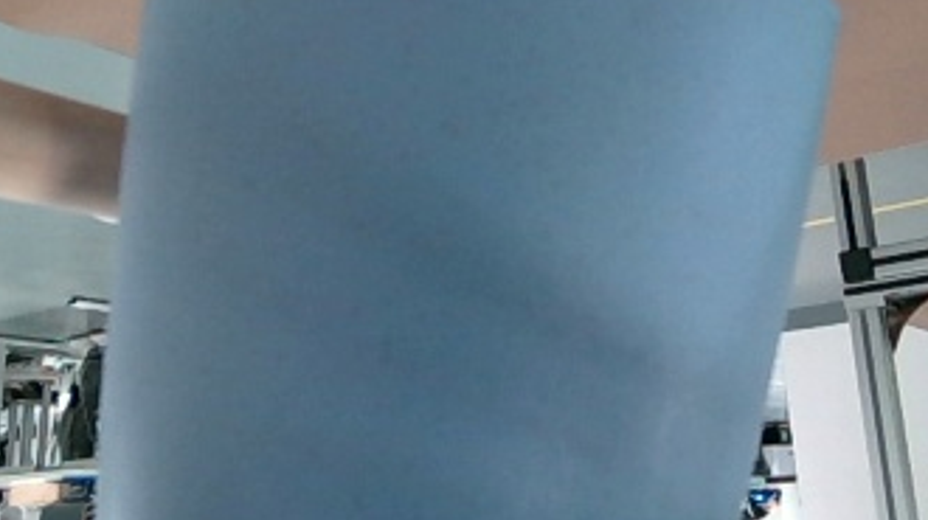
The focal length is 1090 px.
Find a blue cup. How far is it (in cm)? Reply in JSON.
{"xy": [454, 375], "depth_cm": 10.3}
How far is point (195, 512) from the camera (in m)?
0.108
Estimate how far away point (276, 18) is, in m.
0.101
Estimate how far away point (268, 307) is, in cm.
10.3
